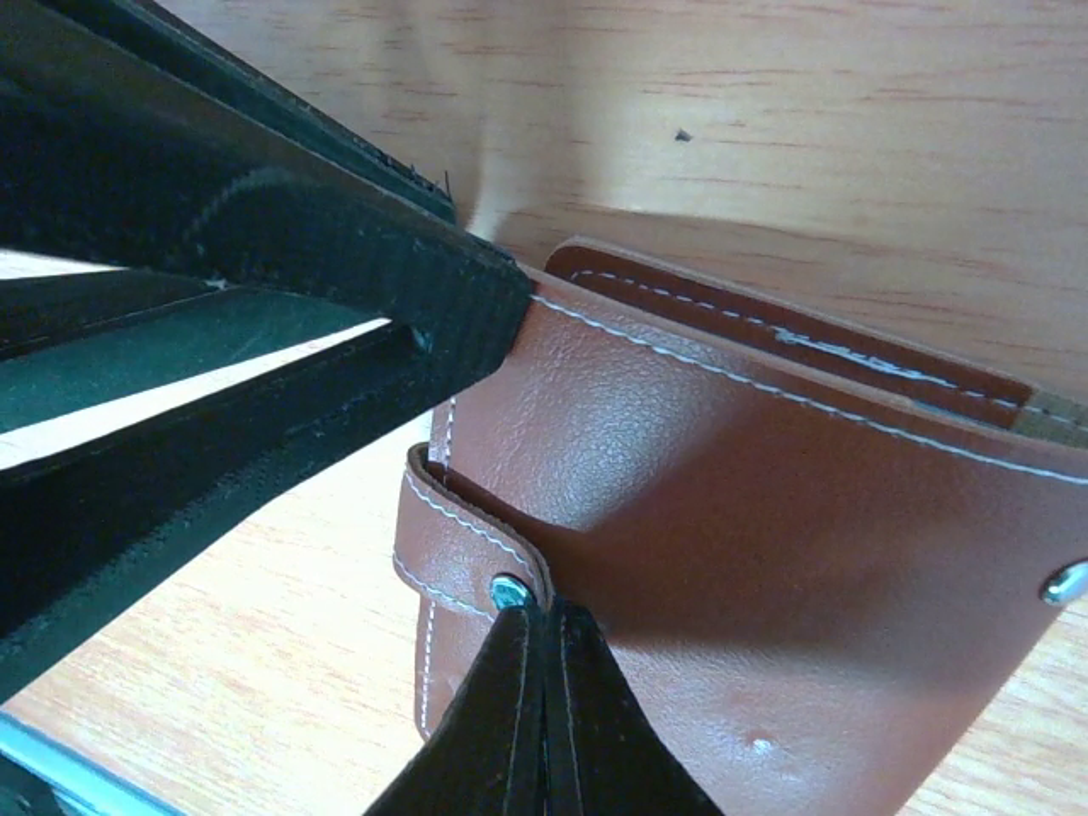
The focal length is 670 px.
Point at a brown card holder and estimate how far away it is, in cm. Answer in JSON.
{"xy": [813, 519], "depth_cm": 7.5}
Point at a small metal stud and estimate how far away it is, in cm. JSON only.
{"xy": [1066, 585], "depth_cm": 6.6}
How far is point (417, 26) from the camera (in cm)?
8.4
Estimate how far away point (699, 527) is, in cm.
8.1
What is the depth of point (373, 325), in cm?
10.7
